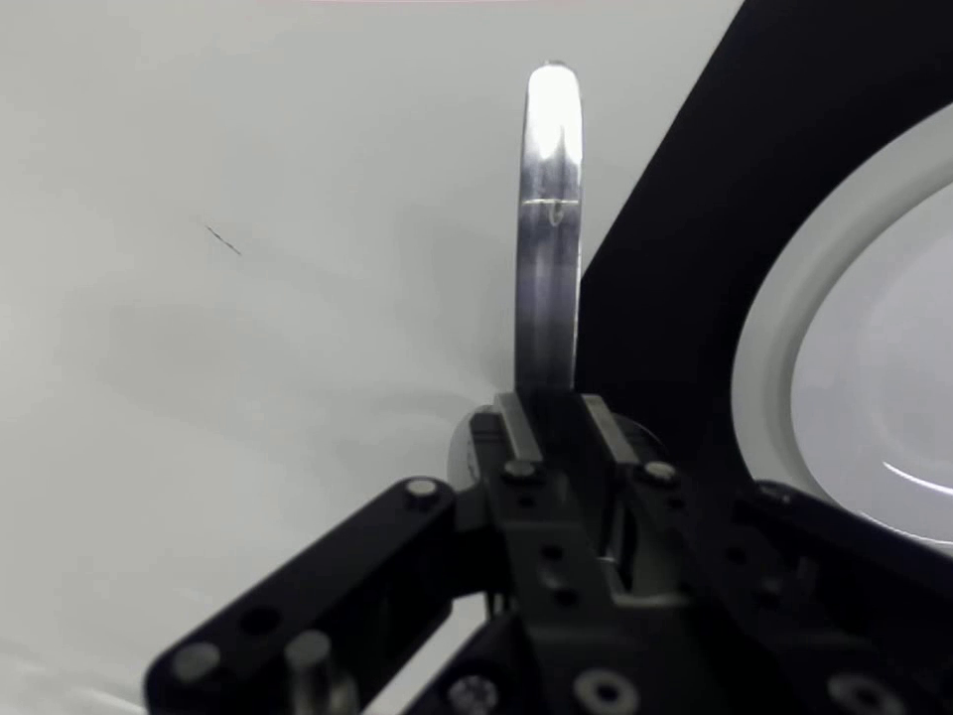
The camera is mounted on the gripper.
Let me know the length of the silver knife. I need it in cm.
Along its longest axis, the silver knife measures 7.7 cm.
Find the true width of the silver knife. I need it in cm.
The real-world width of the silver knife is close to 1.5 cm.
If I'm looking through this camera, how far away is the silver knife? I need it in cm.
The camera depth at the silver knife is 16.5 cm.
